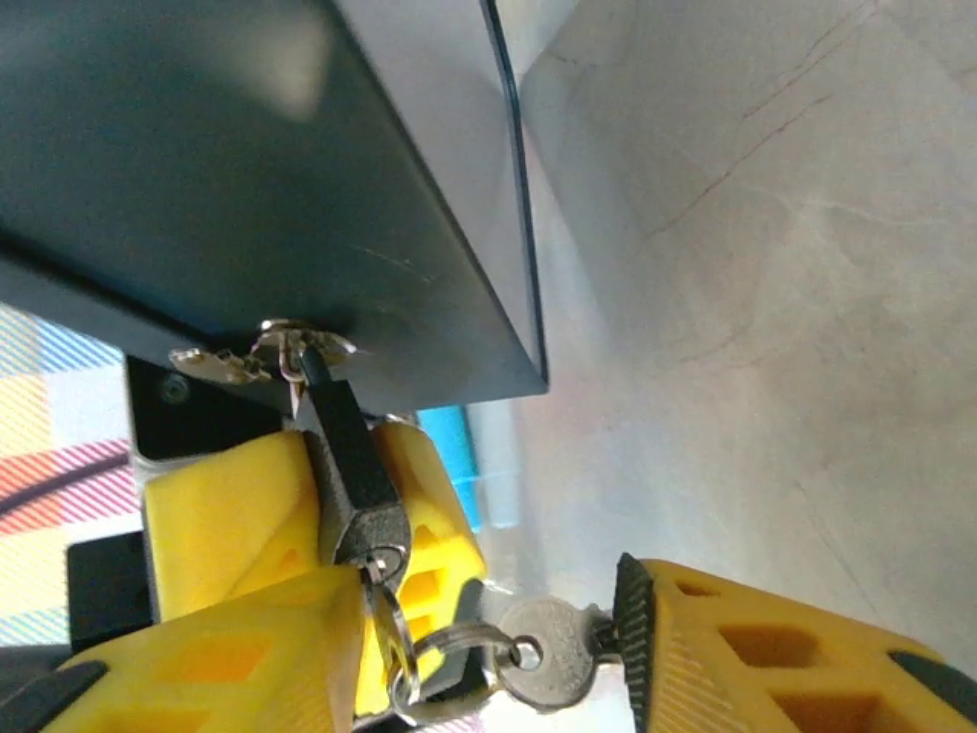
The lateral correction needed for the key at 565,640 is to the right.
